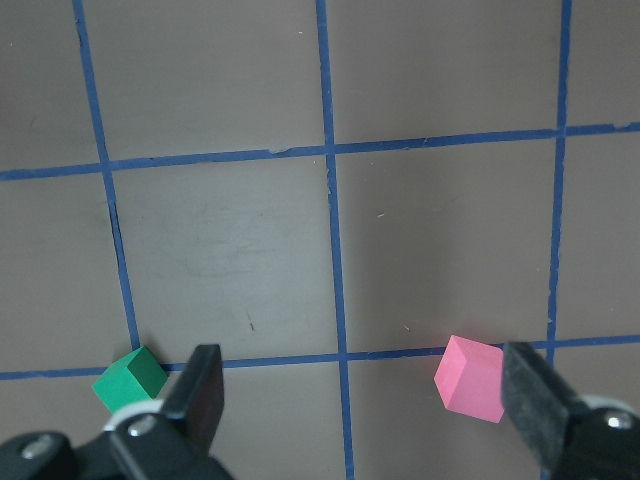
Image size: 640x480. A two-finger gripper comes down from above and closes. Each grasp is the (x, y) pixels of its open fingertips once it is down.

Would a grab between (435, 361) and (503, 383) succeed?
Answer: Yes

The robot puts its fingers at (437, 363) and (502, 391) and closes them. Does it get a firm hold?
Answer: Yes

